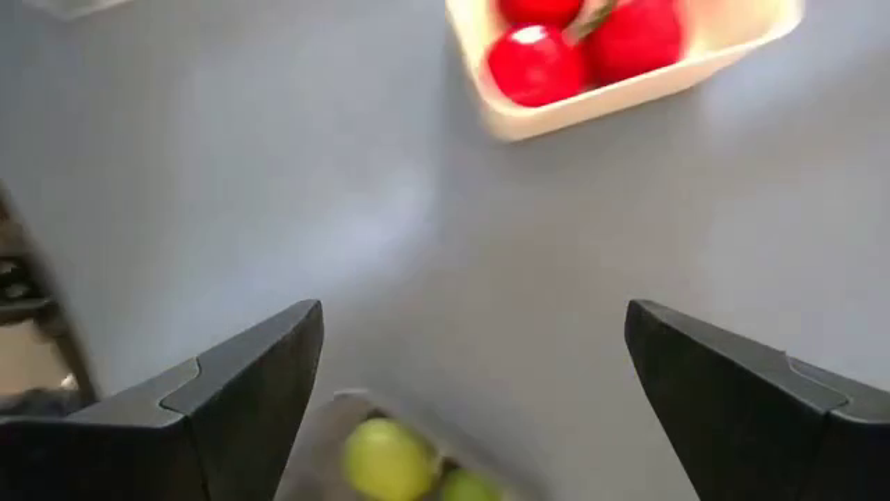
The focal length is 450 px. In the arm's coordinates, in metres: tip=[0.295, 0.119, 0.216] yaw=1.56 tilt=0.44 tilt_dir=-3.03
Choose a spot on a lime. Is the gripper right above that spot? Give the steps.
Lime: at (387, 454)
Spot straight below the gripper: (477, 299)
Gap right in the image ~ -0.056 m
Gap up in the image ~ -0.094 m
Image right, in the arm's axes = (cos(yaw), sin(yaw)) = (cos(1.56), sin(1.56)) = (0.011, 1.000)
Image up, in the arm's axes = (-sin(yaw), cos(yaw)) = (-1.000, 0.011)
Move = gap right * image right + gap up * image up = -0.056 * (0.011, 1.000) + (-0.094) * (-1.000, 0.011) = (0.093, -0.057) m
Target = tip + move = (0.295, 0.119) + (0.093, -0.057) = (0.388, 0.062) m
Distance to move = sqrt(0.093**2 + (-0.057)**2) = 0.109 m
Lined up (within 0.02 m)? 0.109 >= 0.02, so no
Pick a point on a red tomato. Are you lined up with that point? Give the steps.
Red tomato: at (536, 64)
Spot straight below the gripper: (477, 299)
Gap right in the image ~ 0.036 m
Gap up in the image ~ 0.146 m
Image right, in the arm's axes = (cos(yaw), sin(yaw)) = (cos(1.56), sin(1.56)) = (0.011, 1.000)
Image up, in the arm's axes = (-sin(yaw), cos(yaw)) = (-1.000, 0.011)
Move = gap right * image right + gap up * image up = 0.036 * (0.011, 1.000) + 0.146 * (-1.000, 0.011) = (-0.146, 0.038) m
Target = tip + move = (0.295, 0.119) + (-0.146, 0.038) = (0.149, 0.157) m
Distance to move = sqrt((-0.146)**2 + 0.038**2) = 0.151 m
Lined up (within 0.02 m)? 0.151 >= 0.02, so no
